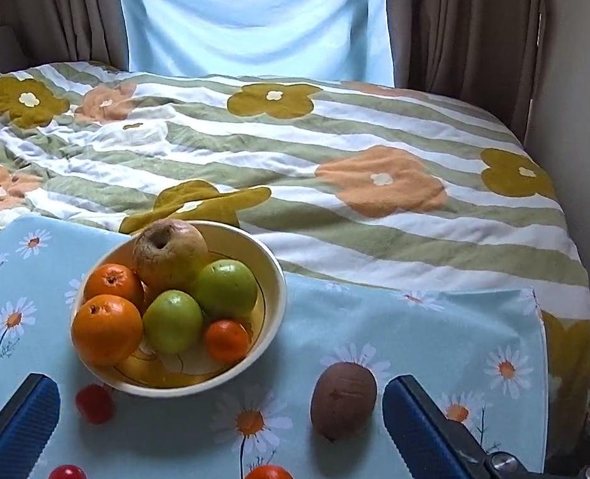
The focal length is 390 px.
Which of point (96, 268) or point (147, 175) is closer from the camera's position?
point (96, 268)

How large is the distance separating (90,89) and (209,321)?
1317 millimetres

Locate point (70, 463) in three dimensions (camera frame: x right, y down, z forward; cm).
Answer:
(-17.5, 18.3, 23.6)

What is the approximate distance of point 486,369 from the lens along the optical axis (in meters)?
0.316

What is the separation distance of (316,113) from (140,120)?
0.520 metres

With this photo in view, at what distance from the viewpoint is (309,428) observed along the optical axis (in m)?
0.280

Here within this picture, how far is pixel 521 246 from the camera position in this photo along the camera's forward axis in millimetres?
652

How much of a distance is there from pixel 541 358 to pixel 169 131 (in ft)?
3.225

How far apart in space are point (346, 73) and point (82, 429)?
1.533 meters

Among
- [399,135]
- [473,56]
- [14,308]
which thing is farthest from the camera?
[473,56]

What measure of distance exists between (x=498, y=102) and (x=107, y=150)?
133.8 cm

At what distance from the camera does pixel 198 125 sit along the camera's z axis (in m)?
1.011

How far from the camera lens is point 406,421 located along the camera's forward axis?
0.097m

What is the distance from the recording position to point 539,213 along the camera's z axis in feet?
2.359

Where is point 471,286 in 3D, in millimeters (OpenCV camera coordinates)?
(304, 72, 608)

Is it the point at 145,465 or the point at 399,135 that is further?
the point at 399,135

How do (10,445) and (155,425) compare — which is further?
(155,425)

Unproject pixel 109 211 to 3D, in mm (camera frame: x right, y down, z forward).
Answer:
(-400, -66, 775)

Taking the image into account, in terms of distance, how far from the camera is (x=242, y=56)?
1.477 m

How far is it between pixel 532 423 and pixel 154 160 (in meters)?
0.929

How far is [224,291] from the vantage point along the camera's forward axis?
12.44 inches

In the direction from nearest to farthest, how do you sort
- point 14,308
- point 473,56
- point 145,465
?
point 145,465
point 14,308
point 473,56

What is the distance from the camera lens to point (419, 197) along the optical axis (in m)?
0.780
